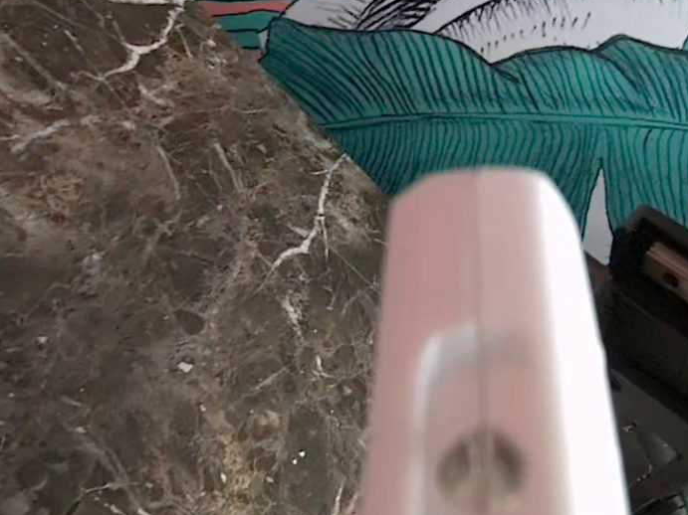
Guess how far the spot at (503, 189) is from the lens. -> 3.0 inches or so.
How far is the spot at (314, 236) from where the picture was taken? -> I'd estimate 21.5 inches.
So how much further back is the spot at (593, 17) than the spot at (256, 333), then? -> About 6.4 inches.
Is the spot at (600, 470) less than 4 inches out from the lens? Write 1 for yes and 0 for no. -> 1
how far is the spot at (593, 17) from the spot at (314, 236) in real life -> Close to 12.9 inches.
